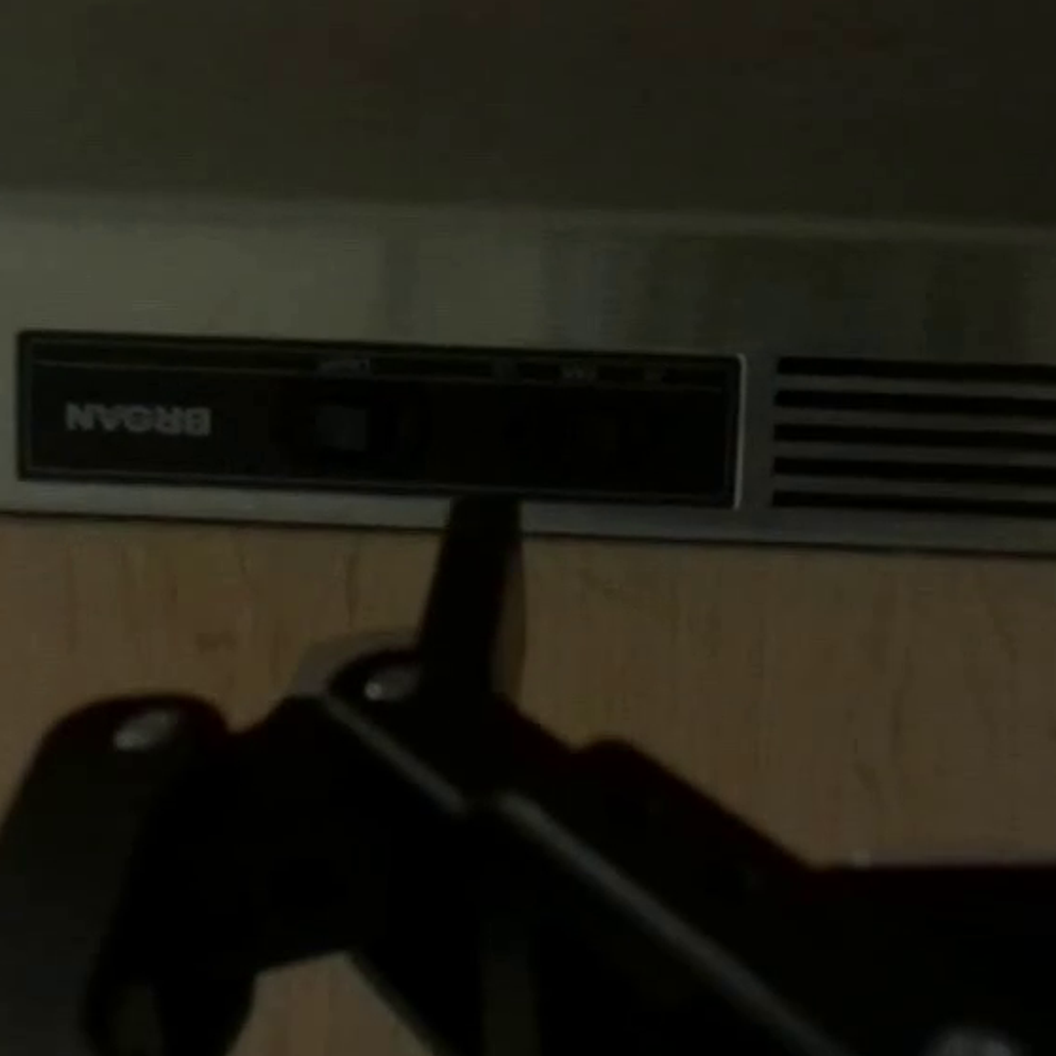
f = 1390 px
width (the black control panel marked BROAN at pixel (216, 414)) (meters)	0.029
the black control panel marked BROAN at pixel (216, 414) tip-to-tip length (meters)	0.144
